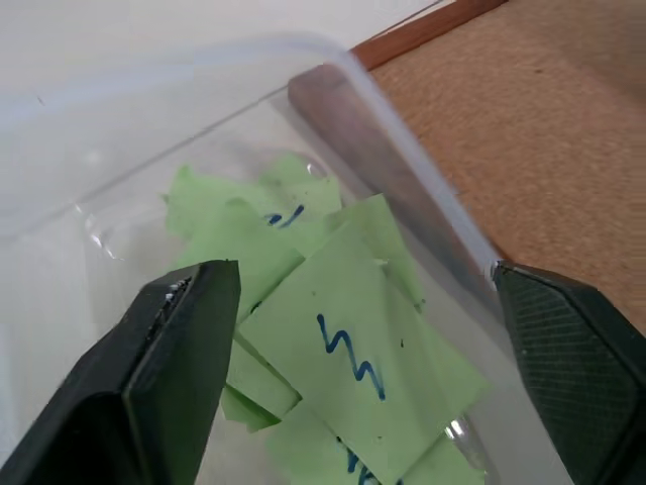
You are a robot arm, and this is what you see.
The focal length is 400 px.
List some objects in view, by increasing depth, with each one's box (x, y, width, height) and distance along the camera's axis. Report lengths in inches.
green paper note: [227, 342, 73, 76], 5.1 in
green paper note: [220, 386, 60, 46], 5.1 in
green paper note: [239, 223, 248, 260], 5.4 in
green paper note: [175, 199, 129, 123], 5.7 in
green paper note: [283, 194, 142, 114], 6.4 in
green paper note: [167, 167, 174, 73], 6.8 in
green paper note: [258, 154, 57, 32], 7.5 in
cork board: [290, 0, 356, 333], 8.9 in

